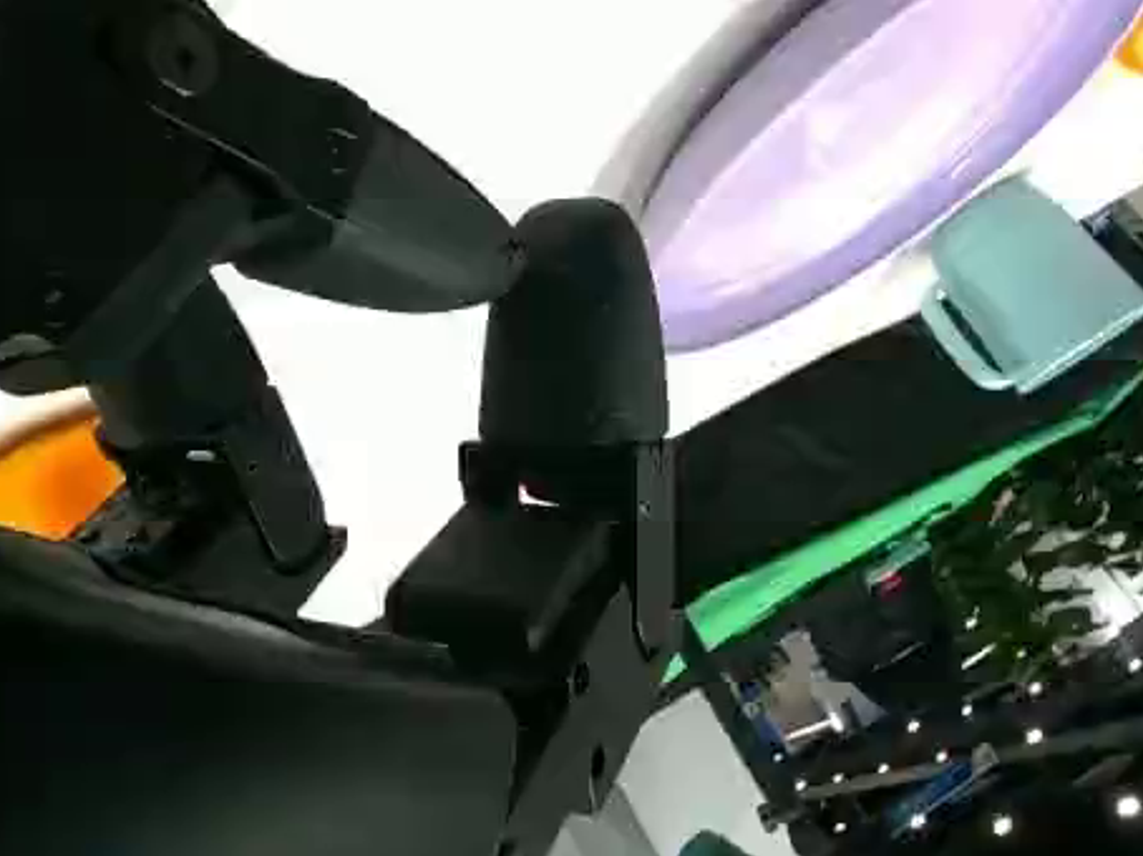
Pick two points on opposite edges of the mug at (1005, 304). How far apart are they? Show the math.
Physical size ≈ 9.1 cm
Opposite edges: (948, 356), (1086, 232)
Apparent size = √((1086 − 948)² + (356 − 232)²) = 186 px
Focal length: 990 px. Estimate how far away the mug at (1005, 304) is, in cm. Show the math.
Depth = focal length × physical size / apparent size = 990 × 9.1 / 186 = 48.4 cm
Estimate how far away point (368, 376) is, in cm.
31.5
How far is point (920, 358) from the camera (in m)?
1.005
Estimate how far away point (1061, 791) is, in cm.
458.4
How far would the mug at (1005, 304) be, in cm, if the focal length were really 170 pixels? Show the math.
Depth = focal length × physical size / apparent size = 170 × 9.1 / 186 = 8.3 cm
